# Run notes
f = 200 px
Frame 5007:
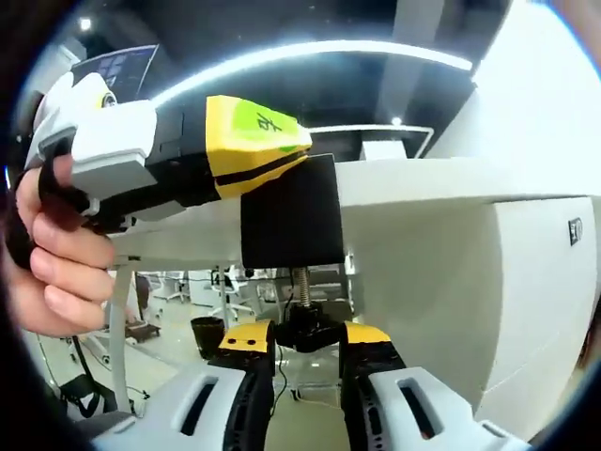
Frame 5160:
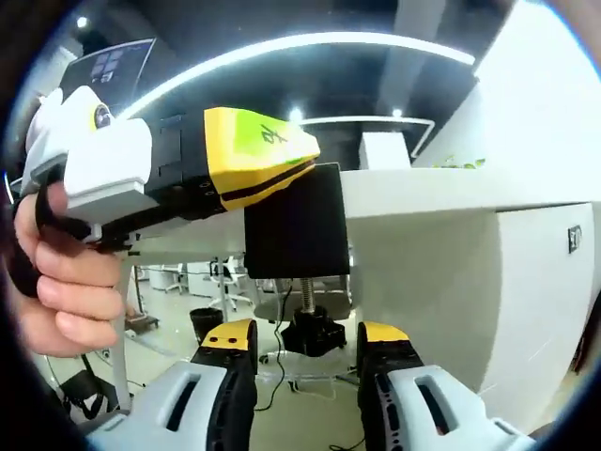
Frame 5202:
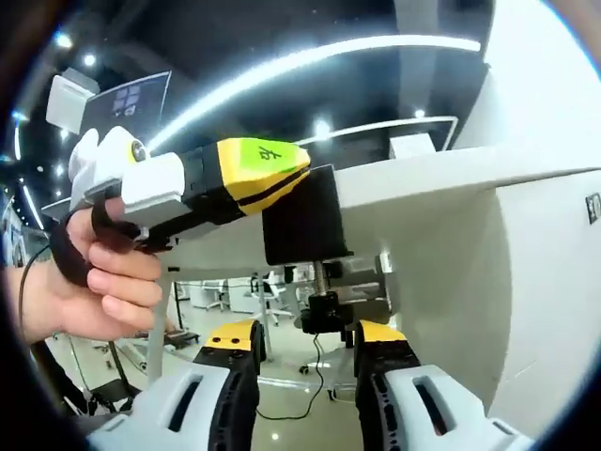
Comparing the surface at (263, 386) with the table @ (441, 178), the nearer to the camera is the table @ (441, 178).
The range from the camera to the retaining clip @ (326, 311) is 11.3 centimeters.
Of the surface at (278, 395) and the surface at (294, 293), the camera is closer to the surface at (278, 395).
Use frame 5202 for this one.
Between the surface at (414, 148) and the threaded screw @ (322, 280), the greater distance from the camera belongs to the surface at (414, 148).
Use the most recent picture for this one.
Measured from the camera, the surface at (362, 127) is 290.5 centimeters away.
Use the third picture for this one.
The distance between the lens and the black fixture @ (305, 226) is 11.5 centimeters.
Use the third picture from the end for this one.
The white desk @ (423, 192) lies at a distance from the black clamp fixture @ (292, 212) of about 6.8 centimeters.
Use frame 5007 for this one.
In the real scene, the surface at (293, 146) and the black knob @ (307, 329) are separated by 9.1 centimeters, point to point.
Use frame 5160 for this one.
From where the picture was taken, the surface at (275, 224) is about 9.4 centimeters away.
